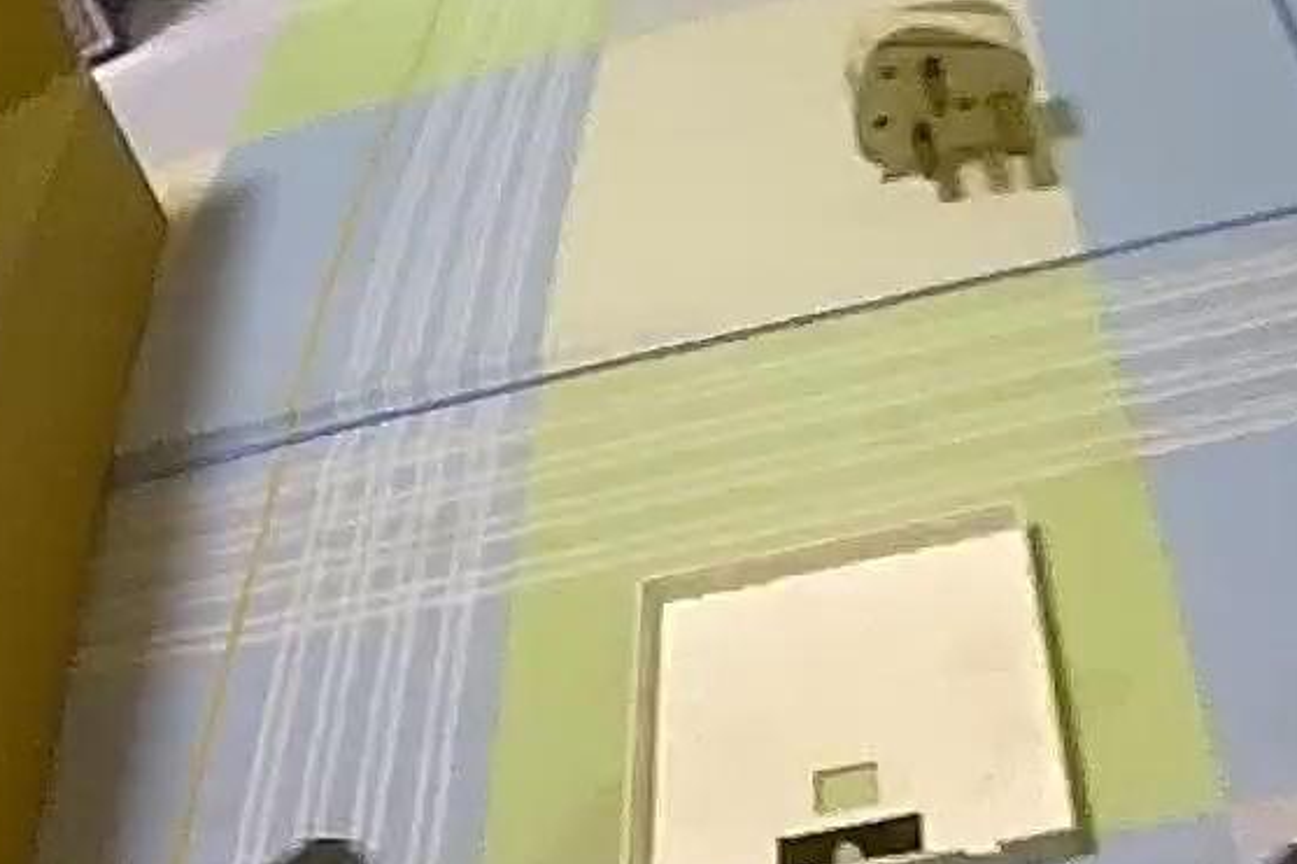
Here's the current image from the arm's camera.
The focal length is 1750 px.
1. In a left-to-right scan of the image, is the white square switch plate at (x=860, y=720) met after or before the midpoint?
After
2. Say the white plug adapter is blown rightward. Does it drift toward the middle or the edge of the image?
The edge
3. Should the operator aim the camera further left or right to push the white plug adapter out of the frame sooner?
Left
